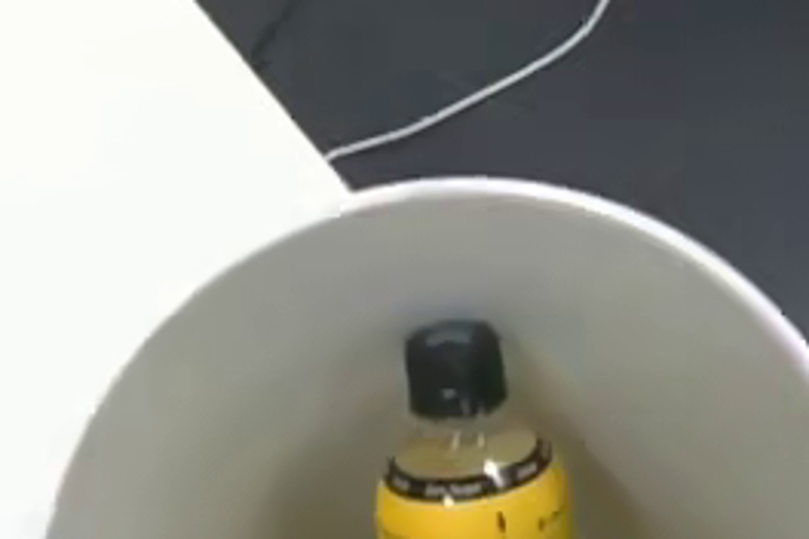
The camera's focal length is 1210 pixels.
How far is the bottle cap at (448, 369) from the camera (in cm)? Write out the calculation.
Real size: about 3.0 cm
Edge pixels: (406, 369), (504, 369)
Size in pixels = 504 - 406 = 98 px
Depth = focal length * real size / size in pixels = 1210 * 3.0 / 98 = 37.0 cm
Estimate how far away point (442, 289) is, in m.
0.379
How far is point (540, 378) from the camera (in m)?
0.416
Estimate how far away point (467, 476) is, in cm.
36.6
